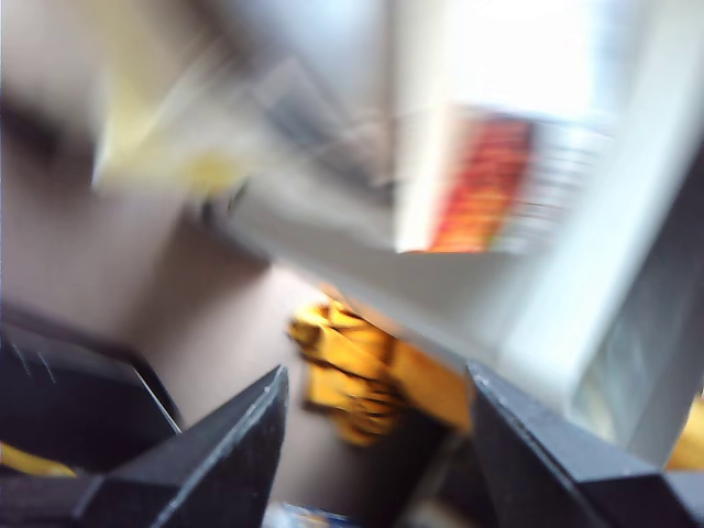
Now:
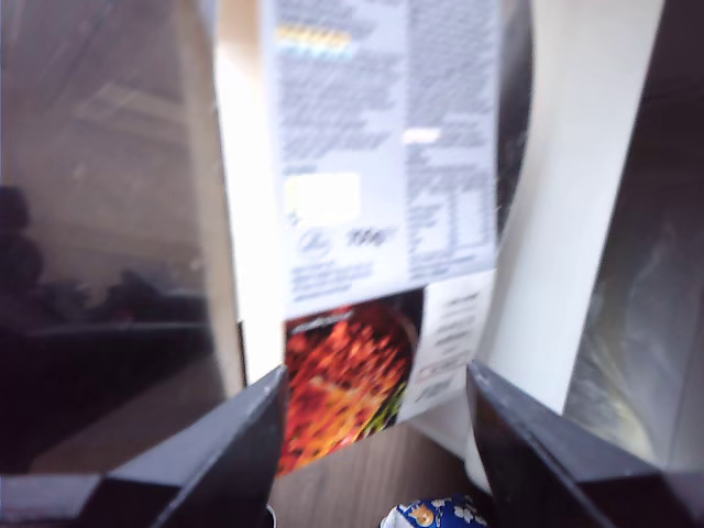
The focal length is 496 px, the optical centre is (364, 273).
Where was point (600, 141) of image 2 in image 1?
[648, 104]
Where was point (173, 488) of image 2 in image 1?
on the gripper
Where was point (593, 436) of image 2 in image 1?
on the gripper
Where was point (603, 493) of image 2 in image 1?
on the gripper
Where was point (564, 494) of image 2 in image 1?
on the gripper
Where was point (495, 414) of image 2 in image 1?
on the gripper
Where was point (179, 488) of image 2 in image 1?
on the gripper
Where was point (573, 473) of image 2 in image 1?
on the gripper
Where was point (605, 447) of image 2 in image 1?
on the gripper
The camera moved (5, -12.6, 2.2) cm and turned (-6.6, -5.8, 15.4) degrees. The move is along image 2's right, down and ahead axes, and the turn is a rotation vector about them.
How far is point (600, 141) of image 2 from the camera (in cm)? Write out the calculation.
Match in image 1: (648, 104)
Lens distortion: small
With the camera's turn undone = (648, 104) rotated by (6.6, 5.8, -15.4) degrees = (666, -63)
Disparity in y = -63 - 141 = -204 px
Pixels from centre = -63 - 273 = -336 px
Depth = (focal length * move down - pixels from centre * move ahead) / disparity = (496 * (-12.6) - (-336) * 2.2) / (-204) = (-6249.6 - (-739.2)) / (-204) = -5510.4 / (-204) = 27.0 cm
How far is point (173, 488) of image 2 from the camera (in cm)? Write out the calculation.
Match in image 1: it moves with the camera, so can't triangulate
Depth ≈ 7.4 cm
